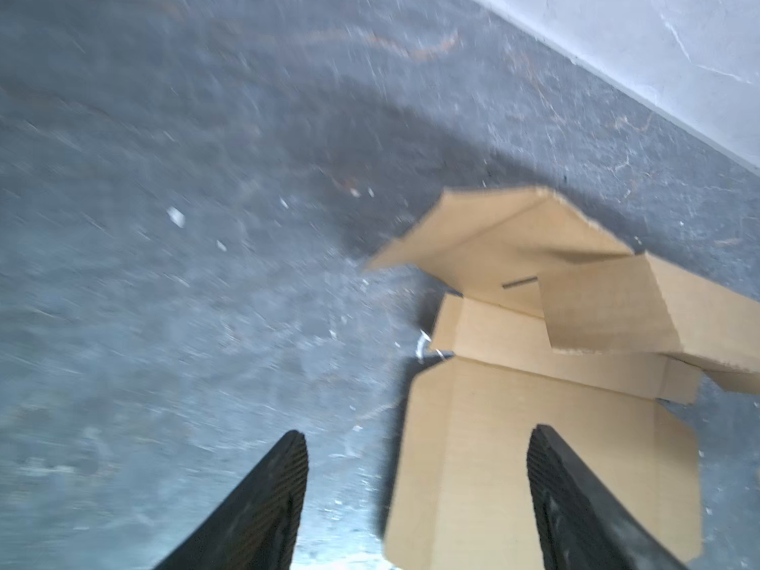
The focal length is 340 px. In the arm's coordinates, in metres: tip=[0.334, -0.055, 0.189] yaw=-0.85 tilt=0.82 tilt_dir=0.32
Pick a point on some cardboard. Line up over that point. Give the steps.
Cardboard: at (462, 512)
Going straight down, the gripper lands at: (322, 394)
Offset right in the picture ≈ 0.117 m
Offset up in the picture ≈ -0.090 m
Picture right, in the arm's axes = (cos(yaw), sin(yaw)) = (cos(-0.85), sin(-0.85)) = (0.660, -0.751)
Picture up, in the arm's axes = (-sin(yaw), cos(yaw)) = (0.751, 0.660)
Move = offset right × picture right + offset up × picture up = 0.117 × (0.660, -0.751) + (-0.090) × (0.751, 0.660) = (0.010, -0.147) m
Goal = tip + move = (0.334, -0.055) + (0.010, -0.147) = (0.344, -0.202) m
Length of the move = √(0.010² + (-0.147)²) = 0.147 m
Already lined up (within 0.02 m)? 0.147 ≥ 0.02, so no
